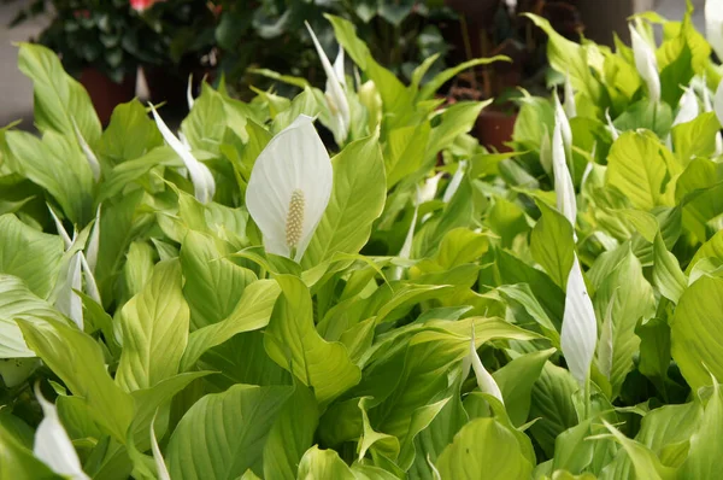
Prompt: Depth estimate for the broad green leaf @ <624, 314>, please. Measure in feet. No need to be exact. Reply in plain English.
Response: I'd say 4 feet.

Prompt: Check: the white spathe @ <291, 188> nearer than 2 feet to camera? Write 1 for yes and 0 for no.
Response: 0

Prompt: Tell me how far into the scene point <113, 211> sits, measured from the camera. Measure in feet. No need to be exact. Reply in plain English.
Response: Roughly 5 feet from the viewpoint.

